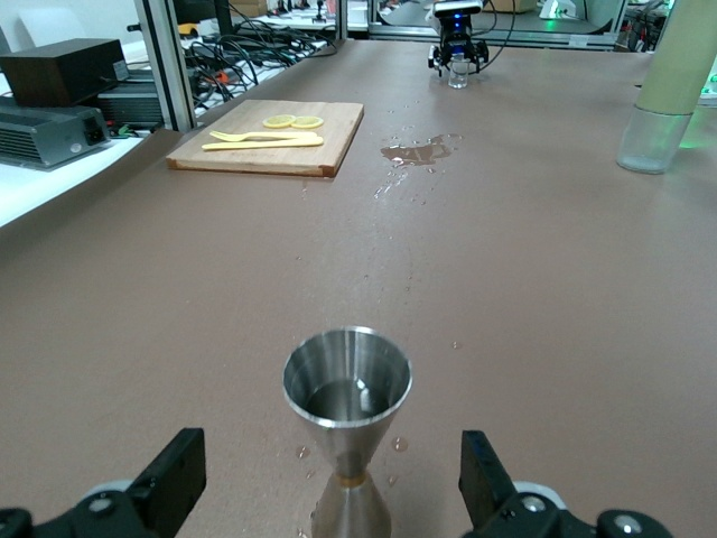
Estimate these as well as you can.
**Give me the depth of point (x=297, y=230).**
Its depth is about 0.473 meters.

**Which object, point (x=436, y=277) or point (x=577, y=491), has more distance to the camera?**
That would be point (x=436, y=277).

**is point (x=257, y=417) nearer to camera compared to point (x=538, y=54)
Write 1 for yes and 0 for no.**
1

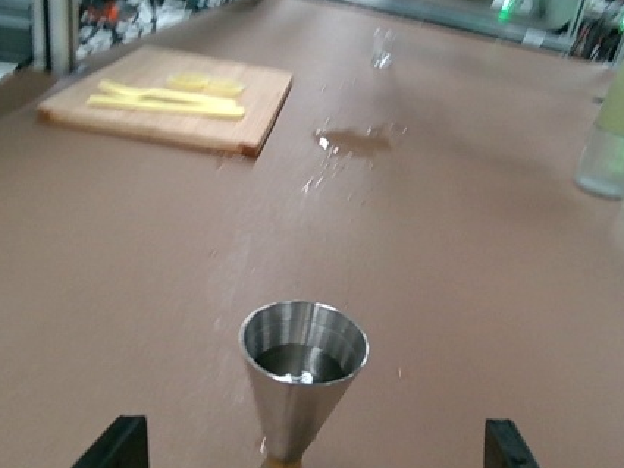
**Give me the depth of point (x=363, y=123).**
Its depth is about 0.806 meters.

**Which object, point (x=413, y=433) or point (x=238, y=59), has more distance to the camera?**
That would be point (x=238, y=59).

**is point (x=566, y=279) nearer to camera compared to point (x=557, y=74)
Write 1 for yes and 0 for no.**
1

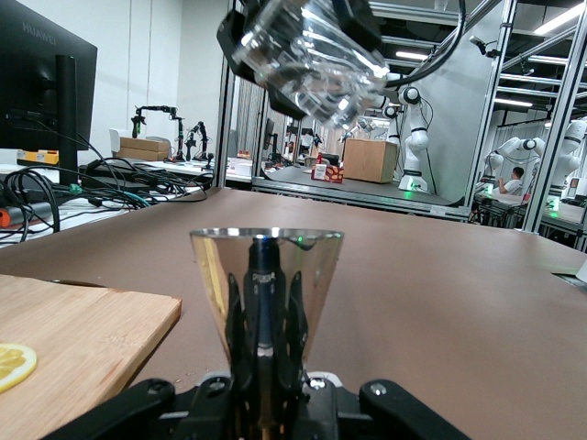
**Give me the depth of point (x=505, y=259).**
Its depth is about 0.803 meters.

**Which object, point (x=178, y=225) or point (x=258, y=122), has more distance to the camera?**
That would be point (x=258, y=122).

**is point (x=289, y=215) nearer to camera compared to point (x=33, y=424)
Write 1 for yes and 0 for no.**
0

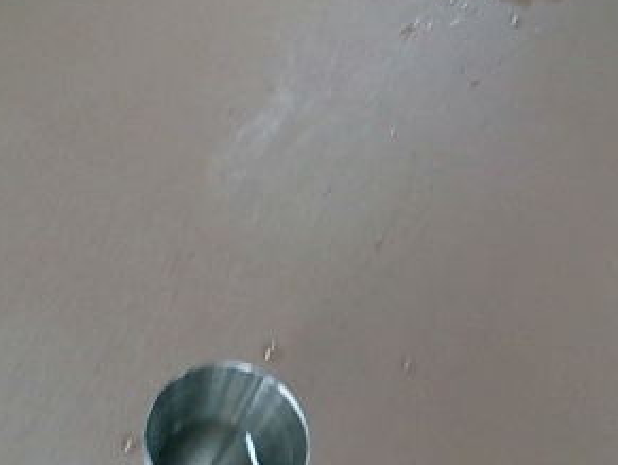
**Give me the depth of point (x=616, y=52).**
Its depth is about 0.660 meters.

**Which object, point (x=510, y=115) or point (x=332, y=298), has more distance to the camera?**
That would be point (x=510, y=115).

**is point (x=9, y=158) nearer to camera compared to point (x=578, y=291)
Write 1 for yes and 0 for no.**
1

